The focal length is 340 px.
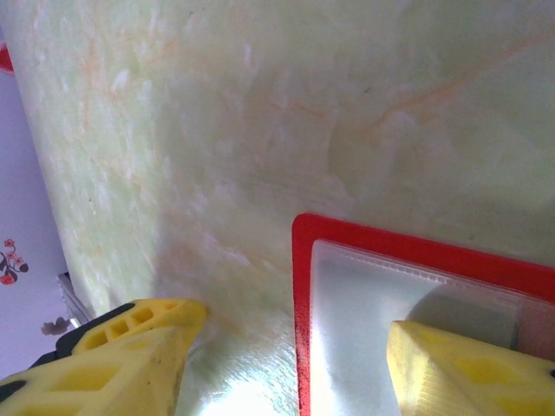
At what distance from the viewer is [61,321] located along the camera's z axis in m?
0.558

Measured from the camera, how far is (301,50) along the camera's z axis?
0.321 ft

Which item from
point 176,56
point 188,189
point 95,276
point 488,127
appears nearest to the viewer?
point 488,127

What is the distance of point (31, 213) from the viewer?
494 mm

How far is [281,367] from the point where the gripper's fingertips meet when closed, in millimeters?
65

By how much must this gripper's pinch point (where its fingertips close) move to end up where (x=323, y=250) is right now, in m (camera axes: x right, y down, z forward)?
(0.012, -0.023, 0.016)

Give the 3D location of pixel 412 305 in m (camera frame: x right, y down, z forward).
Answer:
(0.036, 0.026, 0.091)

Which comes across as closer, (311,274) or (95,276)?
(311,274)

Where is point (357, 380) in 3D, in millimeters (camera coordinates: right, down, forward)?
(26, 58, 114)

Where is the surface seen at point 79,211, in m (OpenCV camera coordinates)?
(-0.201, 0.003, 0.335)

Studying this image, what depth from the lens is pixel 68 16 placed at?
0.724 ft

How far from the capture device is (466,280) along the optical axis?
0.260 ft

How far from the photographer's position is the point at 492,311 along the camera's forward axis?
0.077 m

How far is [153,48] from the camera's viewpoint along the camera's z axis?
0.155 m

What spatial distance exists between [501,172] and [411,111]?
0.024 m

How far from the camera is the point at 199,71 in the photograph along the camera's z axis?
13.5 cm

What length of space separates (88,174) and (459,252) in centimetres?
28.6

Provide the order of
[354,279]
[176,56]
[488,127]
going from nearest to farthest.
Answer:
[488,127] < [354,279] < [176,56]

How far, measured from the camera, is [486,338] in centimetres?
7.9

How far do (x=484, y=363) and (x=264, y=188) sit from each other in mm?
83

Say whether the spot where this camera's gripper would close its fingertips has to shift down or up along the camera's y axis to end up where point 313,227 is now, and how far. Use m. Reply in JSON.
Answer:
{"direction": "up", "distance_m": 0.030}

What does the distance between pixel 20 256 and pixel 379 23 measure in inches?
23.51

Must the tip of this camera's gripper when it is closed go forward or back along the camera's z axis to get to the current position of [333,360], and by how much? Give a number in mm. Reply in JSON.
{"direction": "forward", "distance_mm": 27}

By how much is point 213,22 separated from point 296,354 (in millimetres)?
131

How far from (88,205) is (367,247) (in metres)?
0.286

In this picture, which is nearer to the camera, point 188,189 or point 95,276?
point 188,189

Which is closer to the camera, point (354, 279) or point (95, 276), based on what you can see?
point (354, 279)
